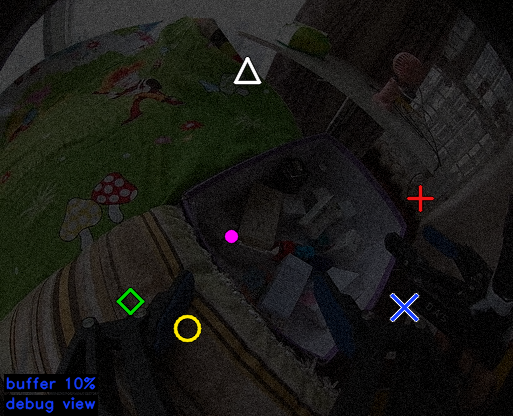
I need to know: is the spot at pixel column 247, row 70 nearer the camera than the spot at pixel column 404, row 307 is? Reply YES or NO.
YES
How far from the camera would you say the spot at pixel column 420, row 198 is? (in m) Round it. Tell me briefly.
The camera is 1.12 metres from the spot at pixel column 420, row 198.
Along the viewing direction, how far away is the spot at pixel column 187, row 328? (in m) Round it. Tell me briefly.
I'd say 0.09 metres.
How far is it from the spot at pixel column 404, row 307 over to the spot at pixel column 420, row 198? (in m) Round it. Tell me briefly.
It's about 0.83 metres.
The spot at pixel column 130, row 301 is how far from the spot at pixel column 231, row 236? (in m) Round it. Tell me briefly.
About 0.19 metres.
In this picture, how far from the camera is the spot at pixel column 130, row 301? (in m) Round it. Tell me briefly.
I'd estimate 0.09 metres.
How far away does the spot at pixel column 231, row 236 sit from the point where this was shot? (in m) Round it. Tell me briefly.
I'd estimate 0.27 metres.
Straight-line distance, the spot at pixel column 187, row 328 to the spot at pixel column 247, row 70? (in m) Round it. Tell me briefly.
That's roughly 0.39 metres.
